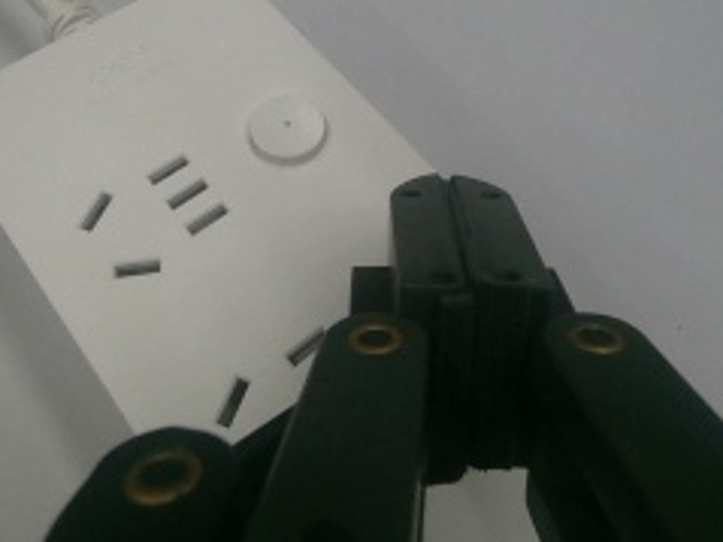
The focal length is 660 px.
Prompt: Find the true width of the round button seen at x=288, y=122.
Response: 0.014 m

